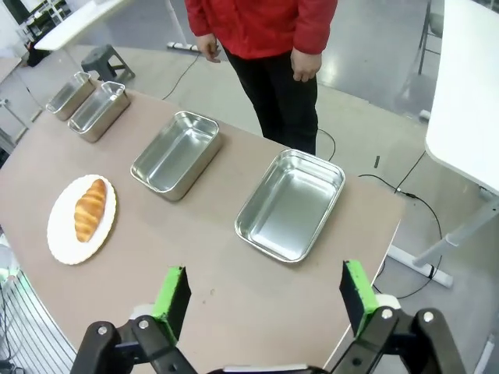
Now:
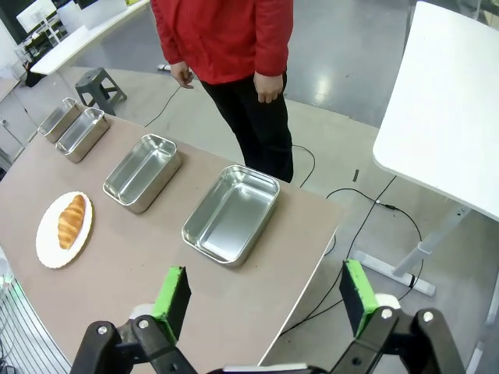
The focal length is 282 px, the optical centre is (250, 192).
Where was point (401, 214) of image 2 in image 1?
[421, 203]
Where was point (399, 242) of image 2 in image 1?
[419, 232]
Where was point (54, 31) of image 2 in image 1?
[57, 10]
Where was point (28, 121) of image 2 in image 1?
[31, 100]
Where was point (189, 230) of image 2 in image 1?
[241, 222]
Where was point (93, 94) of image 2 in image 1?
[100, 72]
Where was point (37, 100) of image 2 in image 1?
[39, 79]
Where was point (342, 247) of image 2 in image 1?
hidden
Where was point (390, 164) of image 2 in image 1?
[444, 158]
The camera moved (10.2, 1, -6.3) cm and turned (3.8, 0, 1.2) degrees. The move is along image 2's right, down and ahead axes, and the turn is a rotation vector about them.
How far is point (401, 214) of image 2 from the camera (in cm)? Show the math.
Same point in image 1: (421, 203)
Lens distortion: too large to triangulate
Depth by eye ≈ 137.5 cm
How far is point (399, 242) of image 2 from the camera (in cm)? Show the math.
Same point in image 1: (419, 232)
Lens distortion: too large to triangulate
Depth by eye ≈ 130.2 cm
